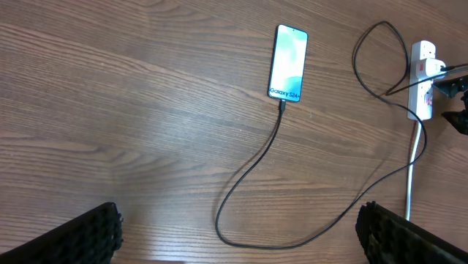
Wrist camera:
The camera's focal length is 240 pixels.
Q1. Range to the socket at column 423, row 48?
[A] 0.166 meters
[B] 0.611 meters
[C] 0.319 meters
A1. B

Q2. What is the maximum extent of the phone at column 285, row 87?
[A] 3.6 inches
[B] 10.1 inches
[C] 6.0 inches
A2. C

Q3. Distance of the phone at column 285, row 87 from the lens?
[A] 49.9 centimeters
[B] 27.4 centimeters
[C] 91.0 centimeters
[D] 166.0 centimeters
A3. A

